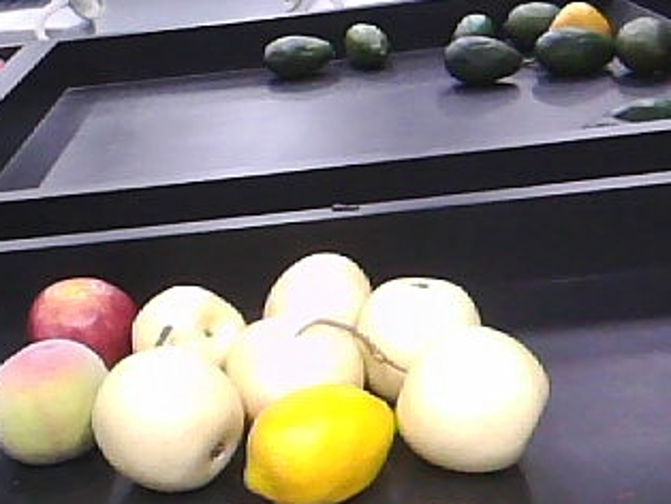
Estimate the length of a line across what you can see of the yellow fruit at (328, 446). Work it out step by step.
Actual size ~ 7.9 cm
Edges: (246, 446), (389, 446)
Size in the image = 389 - 246 = 143 px
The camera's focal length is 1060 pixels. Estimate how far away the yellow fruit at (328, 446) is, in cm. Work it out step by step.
Depth = focal length * actual size / size in the image = 1060 * 7.9 / 143 = 58.6 cm
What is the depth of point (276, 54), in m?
1.466
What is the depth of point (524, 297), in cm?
79.1
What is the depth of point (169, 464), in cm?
58.7
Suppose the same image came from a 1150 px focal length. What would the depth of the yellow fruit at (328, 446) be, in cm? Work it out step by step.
Depth = focal length * actual size / size in the image = 1150 * 7.9 / 143 = 63.5 cm
